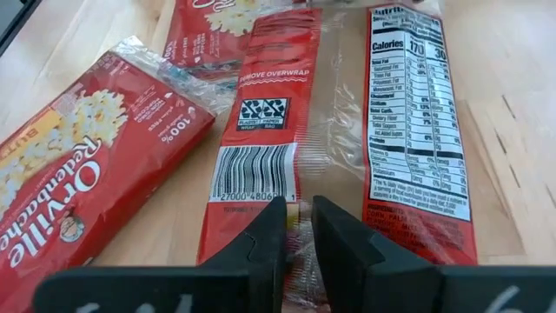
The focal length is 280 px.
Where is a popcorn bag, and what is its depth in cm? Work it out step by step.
Position in the image: (328, 124)
Opposite edges: (215, 170), (459, 140)
Span in pixels = √((459 - 215)² + (170 - 140)²) = 246 px
Actual span ≈ 10.1 cm
Depth = focal length · actual span / span in pixels = 280 · 10.1 / 246 = 11.5 cm
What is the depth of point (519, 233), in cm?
10.1
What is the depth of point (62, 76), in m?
0.20
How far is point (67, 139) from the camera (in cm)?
15.2
